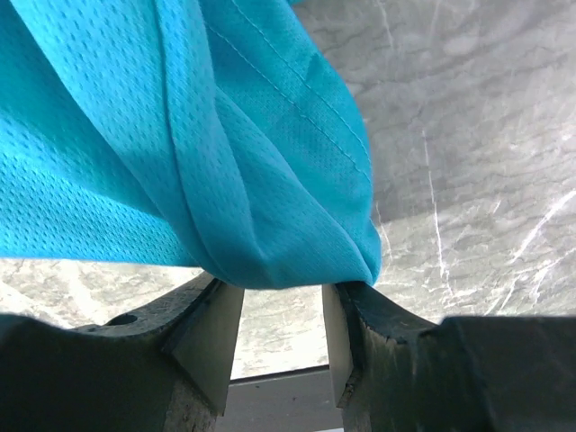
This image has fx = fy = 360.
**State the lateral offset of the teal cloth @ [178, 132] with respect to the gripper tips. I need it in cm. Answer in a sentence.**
Seen from the wrist camera, the teal cloth is offset from the fingertips by 1.6 cm to the left.

